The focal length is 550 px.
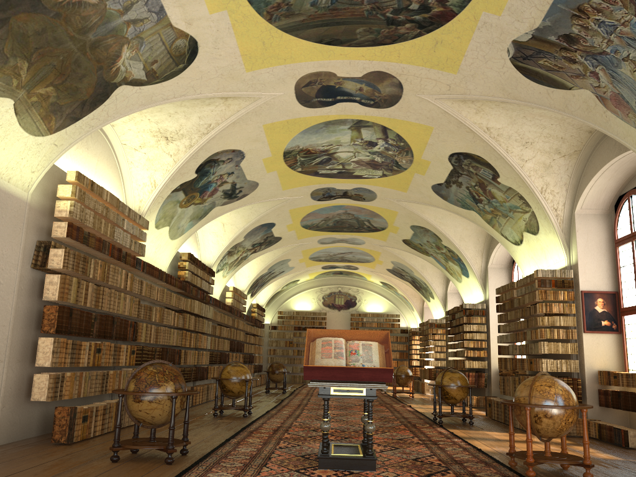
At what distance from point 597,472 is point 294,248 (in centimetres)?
2100

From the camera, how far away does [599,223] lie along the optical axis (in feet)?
44.2

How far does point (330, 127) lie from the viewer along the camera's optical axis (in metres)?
14.4

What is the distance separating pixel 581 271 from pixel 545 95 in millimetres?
4926

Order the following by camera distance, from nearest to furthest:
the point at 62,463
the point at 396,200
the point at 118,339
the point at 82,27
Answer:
the point at 62,463 → the point at 82,27 → the point at 118,339 → the point at 396,200

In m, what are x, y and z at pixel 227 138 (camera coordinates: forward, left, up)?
(13.69, 2.25, 2.77)

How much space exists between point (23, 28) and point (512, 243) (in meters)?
13.8

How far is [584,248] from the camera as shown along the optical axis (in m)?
13.4

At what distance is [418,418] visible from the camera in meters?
15.0

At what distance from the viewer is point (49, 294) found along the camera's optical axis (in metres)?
9.63

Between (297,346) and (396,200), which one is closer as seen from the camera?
(396,200)

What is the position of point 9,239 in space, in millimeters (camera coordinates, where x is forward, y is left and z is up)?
(8945, 5019, 164)

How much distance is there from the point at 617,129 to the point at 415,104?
4407mm

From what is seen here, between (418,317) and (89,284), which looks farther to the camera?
(418,317)

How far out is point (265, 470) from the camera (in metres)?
7.45

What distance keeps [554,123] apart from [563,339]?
212 inches

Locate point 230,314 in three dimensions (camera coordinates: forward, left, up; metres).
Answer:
(25.90, 4.10, -3.06)

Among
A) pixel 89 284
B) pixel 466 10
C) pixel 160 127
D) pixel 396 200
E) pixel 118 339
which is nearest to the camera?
pixel 466 10

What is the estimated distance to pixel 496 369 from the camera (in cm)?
2048

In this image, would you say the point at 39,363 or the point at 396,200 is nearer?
the point at 39,363

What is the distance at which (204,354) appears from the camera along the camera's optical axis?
65.9ft

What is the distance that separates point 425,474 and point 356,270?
28768mm

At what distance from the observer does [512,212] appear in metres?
15.3
